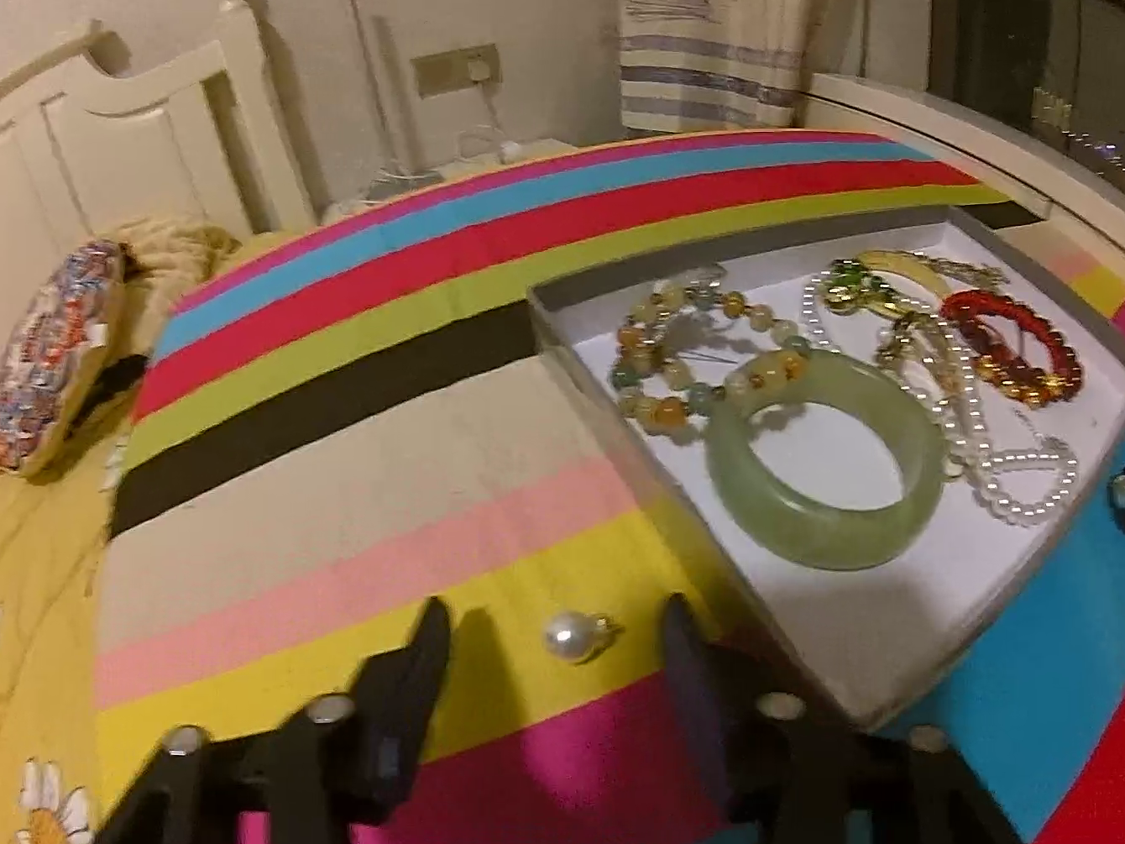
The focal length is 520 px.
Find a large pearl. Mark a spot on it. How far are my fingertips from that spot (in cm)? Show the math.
Where the fingertips would meet: pixel (555, 618), depth ~ 13.1 cm
Large pearl: pixel (574, 636), depth ~ 12.4 cm
Ahead = object depth - fingertip depth = 12.4 - 13.1 = -0.7 cm
Right of the fingertips ~ 0.5 cm
Down from the fingertips ~ 0.3 cm
Distance = sqrt(ahead**2 + right**2 + down**2) = sqrt((-0.7)**2 + 0.5**2 + 0.3**2) = 0.9 cm
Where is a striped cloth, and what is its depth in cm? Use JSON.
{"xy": [355, 435], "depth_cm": 19.1}
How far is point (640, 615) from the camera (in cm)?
13.4
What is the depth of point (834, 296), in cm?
20.4
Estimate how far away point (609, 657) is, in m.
0.127
